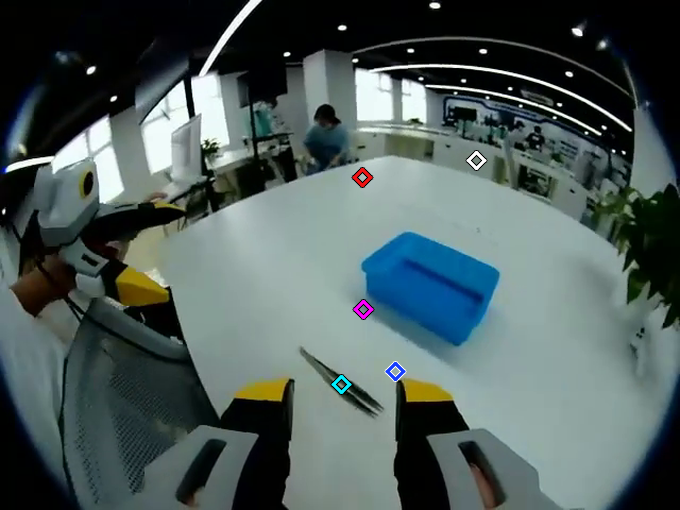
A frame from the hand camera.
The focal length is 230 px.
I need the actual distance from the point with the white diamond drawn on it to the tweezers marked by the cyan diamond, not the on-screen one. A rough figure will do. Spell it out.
two thousand seven hundred ten millimetres
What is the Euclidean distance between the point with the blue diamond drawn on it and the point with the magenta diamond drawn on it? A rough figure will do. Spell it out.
one hundred millimetres
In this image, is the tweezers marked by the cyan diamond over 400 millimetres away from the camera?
no
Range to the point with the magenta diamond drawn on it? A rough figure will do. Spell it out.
three hundred four millimetres
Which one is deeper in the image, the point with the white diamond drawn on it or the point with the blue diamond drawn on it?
the point with the white diamond drawn on it
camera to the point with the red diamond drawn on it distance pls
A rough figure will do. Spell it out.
seven hundred eighty-four millimetres
